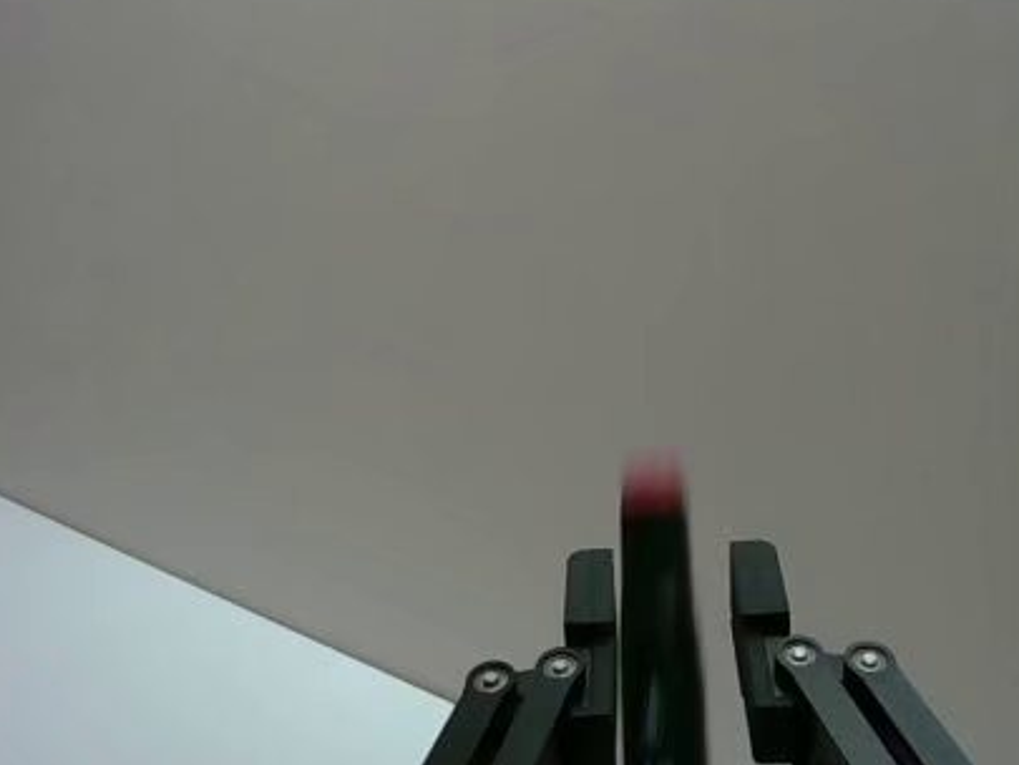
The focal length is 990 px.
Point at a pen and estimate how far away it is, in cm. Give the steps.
Position in the image: (655, 600)
Endpoints: (619, 622), (695, 619)
Apparent size = √((695 - 619)² + (622 - 619)²) = 76 px
Real size ≈ 1.2 cm
Depth = focal length × real size / apparent size = 990 × 1.2 / 76 = 15.6 cm
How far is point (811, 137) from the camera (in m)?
0.374
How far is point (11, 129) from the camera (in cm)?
64.1
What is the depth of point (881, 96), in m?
0.359
